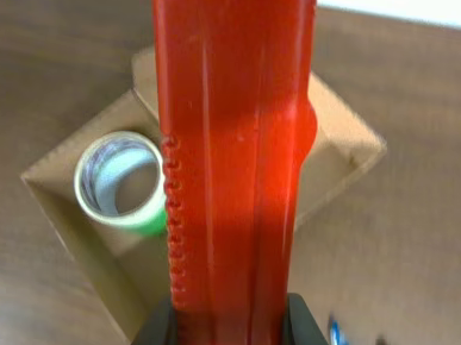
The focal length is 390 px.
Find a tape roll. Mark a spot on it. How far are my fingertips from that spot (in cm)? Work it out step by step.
Where the fingertips would meet: pixel (230, 313), depth: about 9.5 cm
Tape roll: pixel (122, 152), depth: about 40.9 cm
Ahead = object depth - fingertip depth = 40.9 - 9.5 = 31.4 cm
Right of the fingertips: about -11.5 cm
Down from the fingertips: about -5.4 cm
Distance = sqrt(ahead^2 + right^2 + down^2) = sqrt(31.4^2 + (-11.5)^2 + (-5.4)^2) = 33.9 cm
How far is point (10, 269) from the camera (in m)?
0.434
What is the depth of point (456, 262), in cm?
38.7
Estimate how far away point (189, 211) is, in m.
0.071
